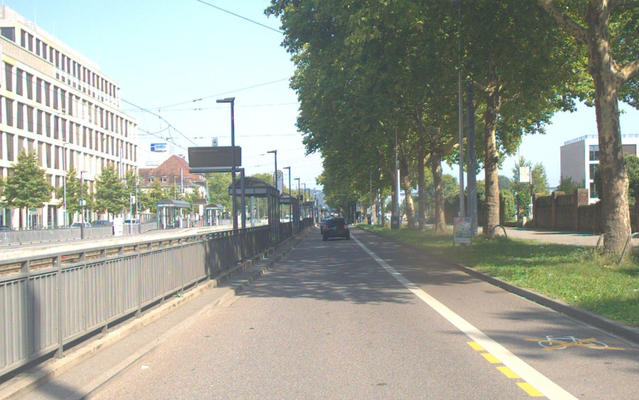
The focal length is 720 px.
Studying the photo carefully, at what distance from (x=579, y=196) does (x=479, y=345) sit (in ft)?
127

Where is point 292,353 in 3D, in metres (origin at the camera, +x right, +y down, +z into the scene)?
(-0.31, 1.69, 8.30)

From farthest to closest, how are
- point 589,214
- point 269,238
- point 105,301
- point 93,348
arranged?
point 589,214
point 269,238
point 105,301
point 93,348

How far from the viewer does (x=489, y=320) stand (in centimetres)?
1063

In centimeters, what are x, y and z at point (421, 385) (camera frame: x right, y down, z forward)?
(95, 165, 662)

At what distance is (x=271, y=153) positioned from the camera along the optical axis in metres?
38.5

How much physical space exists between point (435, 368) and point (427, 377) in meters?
0.48

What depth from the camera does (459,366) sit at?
291 inches

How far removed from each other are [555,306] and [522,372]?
510 cm

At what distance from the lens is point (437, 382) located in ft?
22.0

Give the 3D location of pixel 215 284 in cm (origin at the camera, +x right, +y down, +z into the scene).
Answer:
(-217, 168, 1513)

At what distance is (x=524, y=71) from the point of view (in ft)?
75.2

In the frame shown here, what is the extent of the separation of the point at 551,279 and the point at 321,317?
581 cm

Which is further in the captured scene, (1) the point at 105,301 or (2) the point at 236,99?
(2) the point at 236,99

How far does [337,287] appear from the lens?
1606 centimetres

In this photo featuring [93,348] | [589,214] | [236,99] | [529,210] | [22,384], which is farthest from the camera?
[529,210]

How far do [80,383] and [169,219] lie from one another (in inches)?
2931

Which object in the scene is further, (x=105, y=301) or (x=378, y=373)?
(x=105, y=301)

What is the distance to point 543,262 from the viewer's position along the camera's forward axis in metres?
19.0

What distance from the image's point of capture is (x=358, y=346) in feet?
28.6

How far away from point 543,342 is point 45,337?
18.5 ft

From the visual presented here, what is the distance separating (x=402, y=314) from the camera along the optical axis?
37.0ft

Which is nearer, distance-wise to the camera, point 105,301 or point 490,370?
point 490,370
